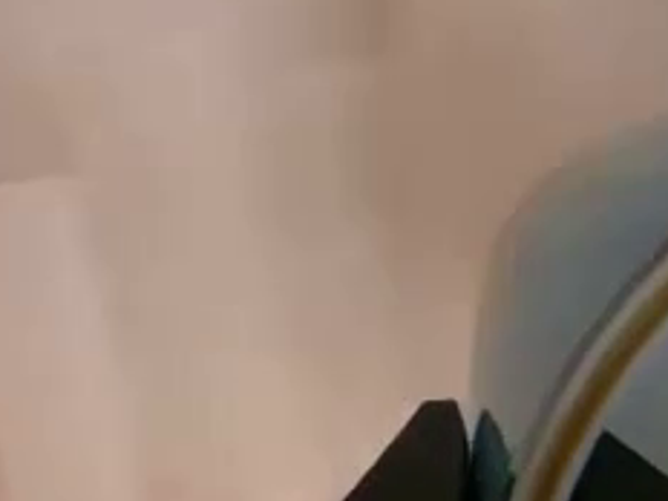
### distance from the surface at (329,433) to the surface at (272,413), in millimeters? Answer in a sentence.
My estimate is 17 millimeters.

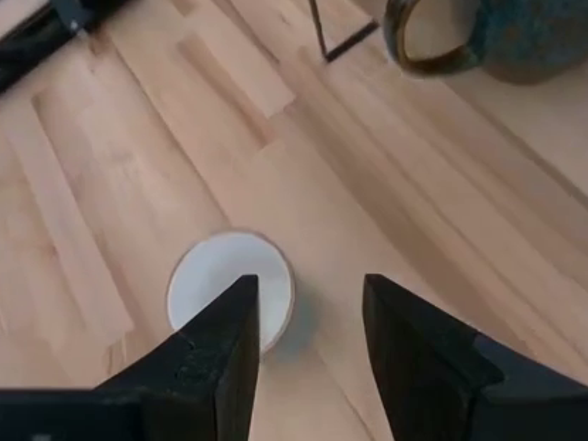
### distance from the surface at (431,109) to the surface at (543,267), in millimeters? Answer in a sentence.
My estimate is 176 millimeters.

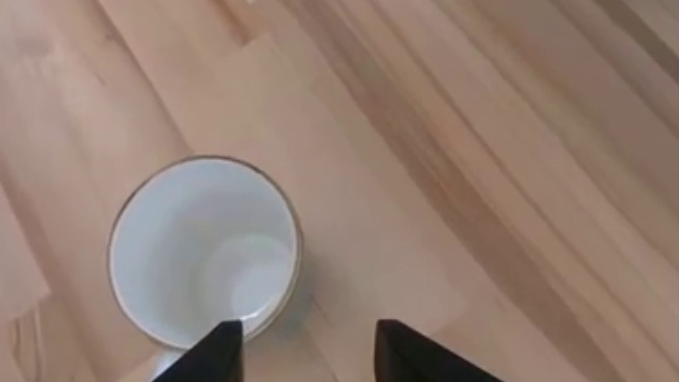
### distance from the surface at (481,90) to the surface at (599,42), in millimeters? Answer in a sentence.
My estimate is 81 millimeters.

